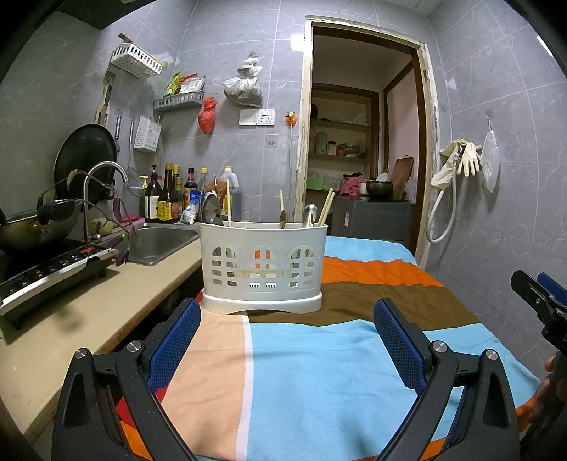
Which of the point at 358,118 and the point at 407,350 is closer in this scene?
the point at 407,350

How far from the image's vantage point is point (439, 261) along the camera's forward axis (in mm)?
1015

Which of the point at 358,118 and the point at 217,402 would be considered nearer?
the point at 217,402

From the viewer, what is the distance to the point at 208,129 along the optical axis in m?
0.904

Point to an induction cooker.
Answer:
(46, 269)

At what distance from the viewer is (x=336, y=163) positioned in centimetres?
224.3

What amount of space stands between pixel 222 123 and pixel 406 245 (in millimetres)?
1442

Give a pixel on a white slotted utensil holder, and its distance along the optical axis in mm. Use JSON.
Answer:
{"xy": [262, 266], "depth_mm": 290}

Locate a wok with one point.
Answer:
(32,227)

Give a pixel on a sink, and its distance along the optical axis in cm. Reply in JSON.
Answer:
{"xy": [159, 241], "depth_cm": 80.1}

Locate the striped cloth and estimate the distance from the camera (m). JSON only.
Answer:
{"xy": [319, 354], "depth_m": 0.213}

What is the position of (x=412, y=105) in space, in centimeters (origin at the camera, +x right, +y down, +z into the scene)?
(102.8, -107.6, 128.1)

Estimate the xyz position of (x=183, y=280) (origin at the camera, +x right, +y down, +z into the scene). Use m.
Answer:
(-0.209, 0.085, 0.406)

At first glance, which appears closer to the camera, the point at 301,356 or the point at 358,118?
the point at 301,356

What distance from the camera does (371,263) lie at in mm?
547

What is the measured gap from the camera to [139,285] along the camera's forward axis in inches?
12.95

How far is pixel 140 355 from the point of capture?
6.0cm

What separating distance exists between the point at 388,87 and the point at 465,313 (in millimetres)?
2280

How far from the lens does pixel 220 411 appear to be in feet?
0.445

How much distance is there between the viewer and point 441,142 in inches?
34.64

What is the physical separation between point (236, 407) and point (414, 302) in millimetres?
340

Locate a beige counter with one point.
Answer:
(88, 319)

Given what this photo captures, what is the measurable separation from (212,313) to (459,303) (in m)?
0.462
